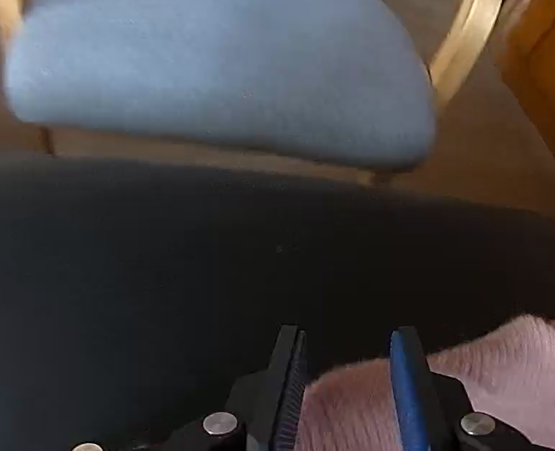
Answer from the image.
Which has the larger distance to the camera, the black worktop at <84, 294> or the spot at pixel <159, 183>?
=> The spot at pixel <159, 183>
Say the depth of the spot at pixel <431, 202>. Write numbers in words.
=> Twenty-four centimetres
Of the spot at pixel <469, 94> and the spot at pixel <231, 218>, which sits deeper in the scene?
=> The spot at pixel <469, 94>
